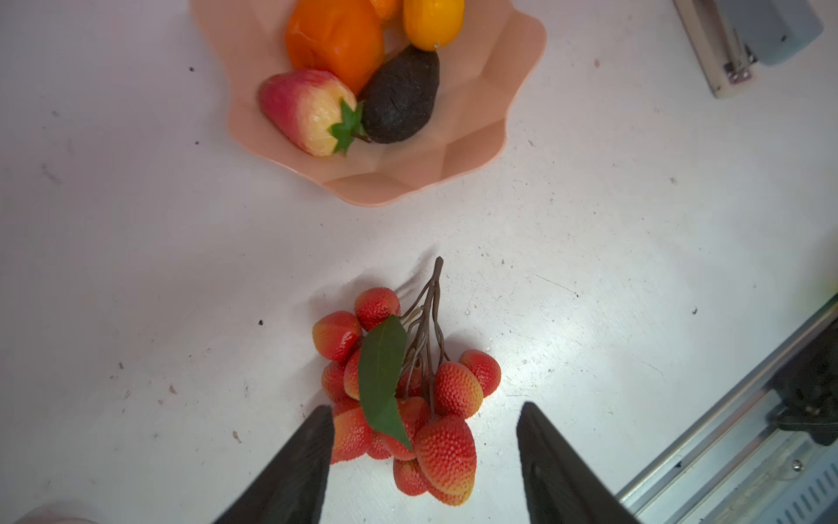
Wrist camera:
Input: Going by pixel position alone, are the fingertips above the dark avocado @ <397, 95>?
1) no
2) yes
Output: 1
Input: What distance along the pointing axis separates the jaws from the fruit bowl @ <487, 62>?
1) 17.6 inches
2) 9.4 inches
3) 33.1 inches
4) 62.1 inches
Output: 2
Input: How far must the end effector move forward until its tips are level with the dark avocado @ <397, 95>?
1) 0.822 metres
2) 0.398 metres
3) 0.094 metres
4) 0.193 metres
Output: 4
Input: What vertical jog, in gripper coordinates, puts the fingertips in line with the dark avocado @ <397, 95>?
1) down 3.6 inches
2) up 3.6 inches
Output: 2
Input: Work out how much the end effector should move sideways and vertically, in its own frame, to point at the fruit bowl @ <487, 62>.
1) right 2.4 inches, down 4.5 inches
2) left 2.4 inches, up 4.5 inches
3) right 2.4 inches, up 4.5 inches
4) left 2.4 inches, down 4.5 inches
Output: 3
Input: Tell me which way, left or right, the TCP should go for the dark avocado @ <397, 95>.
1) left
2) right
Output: 1
